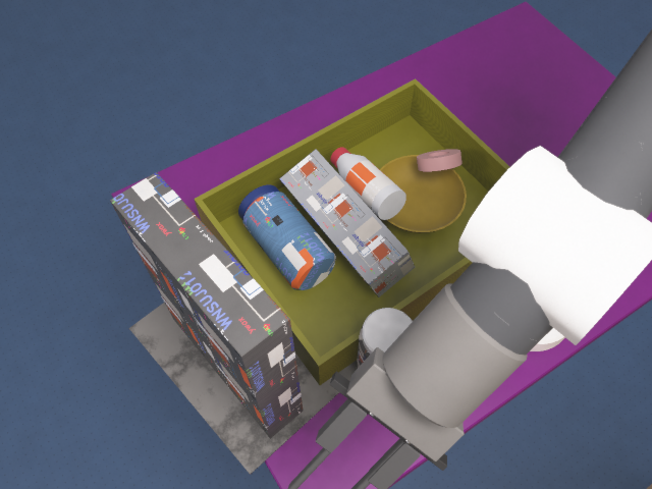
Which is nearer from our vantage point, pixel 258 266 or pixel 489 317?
pixel 489 317

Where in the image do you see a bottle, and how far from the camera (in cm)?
[369,183], 85.8 cm

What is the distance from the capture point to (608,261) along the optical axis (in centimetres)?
35.8

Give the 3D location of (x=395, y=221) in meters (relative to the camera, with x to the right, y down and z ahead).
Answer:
(0.104, -0.034, 0.924)

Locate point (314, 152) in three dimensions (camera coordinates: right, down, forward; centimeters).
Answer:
(-1.6, -13.2, 89.6)

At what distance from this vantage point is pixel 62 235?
6.634 ft

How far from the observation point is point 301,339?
2.514 feet

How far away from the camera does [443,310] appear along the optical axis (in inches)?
16.46

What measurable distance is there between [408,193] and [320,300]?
0.225 meters

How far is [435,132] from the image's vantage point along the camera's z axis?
1.008 m

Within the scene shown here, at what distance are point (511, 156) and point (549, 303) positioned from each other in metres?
0.672

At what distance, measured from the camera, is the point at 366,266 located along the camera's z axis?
2.682 feet

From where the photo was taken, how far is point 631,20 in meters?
2.535

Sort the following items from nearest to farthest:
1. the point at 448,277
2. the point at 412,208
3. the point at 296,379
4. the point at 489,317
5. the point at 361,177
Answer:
1. the point at 489,317
2. the point at 296,379
3. the point at 448,277
4. the point at 361,177
5. the point at 412,208

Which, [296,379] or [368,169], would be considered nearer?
[296,379]

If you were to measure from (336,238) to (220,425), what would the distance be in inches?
11.08

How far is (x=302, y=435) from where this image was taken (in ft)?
2.571

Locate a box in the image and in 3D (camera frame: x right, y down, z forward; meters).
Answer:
[215, 302], at (-0.098, 0.051, 0.559)

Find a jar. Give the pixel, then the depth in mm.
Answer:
[286, 237], 841 mm

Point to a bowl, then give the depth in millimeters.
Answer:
[426, 196], 957 millimeters

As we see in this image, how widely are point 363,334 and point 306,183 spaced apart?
271 mm
